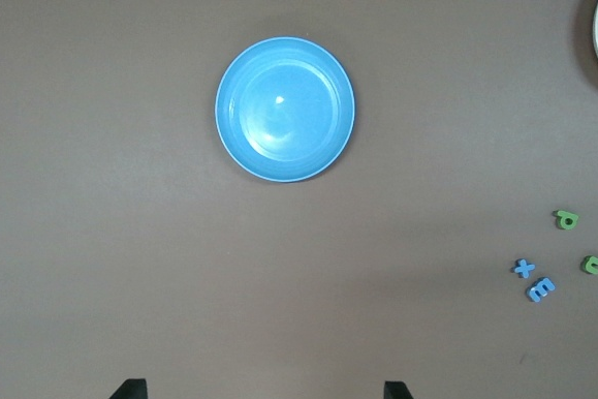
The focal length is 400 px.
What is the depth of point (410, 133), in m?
0.59
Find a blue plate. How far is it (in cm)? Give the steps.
Location: (285, 108)
Edge pixels: (285, 37), (285, 181)
Size in the image = 181 - 37 = 144 px
True size ≈ 19.9 cm
Distance = focal length × true size / size in the image = 400 × 19.9 / 144 = 55.3 cm
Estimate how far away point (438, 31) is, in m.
0.57
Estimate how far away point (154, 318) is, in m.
0.65
